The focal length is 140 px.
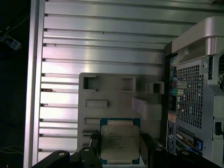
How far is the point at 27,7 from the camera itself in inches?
45.69

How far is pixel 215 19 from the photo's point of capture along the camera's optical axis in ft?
0.670

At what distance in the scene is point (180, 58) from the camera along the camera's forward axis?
31.1cm

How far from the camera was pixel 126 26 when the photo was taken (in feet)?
1.211

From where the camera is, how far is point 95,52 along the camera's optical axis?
14.40 inches

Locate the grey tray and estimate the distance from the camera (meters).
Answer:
[115,91], 0.361 meters

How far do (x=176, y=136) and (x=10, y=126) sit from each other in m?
1.315

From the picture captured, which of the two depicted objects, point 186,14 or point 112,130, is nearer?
point 112,130

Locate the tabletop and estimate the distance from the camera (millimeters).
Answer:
(88,52), 365 millimeters

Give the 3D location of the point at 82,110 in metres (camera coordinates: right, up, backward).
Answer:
(-0.077, -0.063, -0.357)

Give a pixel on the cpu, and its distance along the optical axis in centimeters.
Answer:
[119, 141], 14.5 centimeters

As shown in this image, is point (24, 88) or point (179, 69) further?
point (24, 88)

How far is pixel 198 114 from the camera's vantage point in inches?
9.28

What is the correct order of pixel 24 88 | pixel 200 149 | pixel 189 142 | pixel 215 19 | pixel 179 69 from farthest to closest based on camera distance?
pixel 24 88 → pixel 179 69 → pixel 189 142 → pixel 200 149 → pixel 215 19

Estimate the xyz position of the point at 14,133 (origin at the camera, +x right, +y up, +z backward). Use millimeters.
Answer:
(-816, -405, -1150)

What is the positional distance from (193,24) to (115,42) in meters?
0.220

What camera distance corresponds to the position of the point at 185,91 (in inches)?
11.06

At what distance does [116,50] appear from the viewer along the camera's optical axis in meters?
0.368

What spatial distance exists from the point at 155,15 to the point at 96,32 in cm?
16.7

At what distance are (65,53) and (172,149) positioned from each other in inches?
14.80
